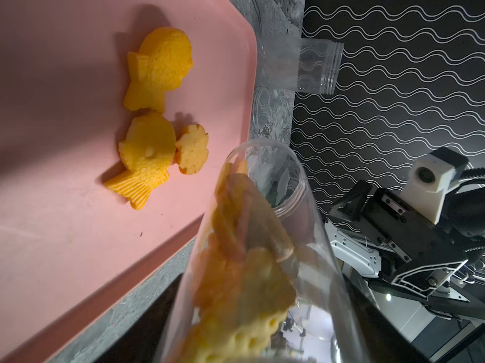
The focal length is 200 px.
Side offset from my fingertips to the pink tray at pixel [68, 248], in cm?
left by 10.8 centimeters
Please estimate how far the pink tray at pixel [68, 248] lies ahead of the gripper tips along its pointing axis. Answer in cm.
2.0 centimeters
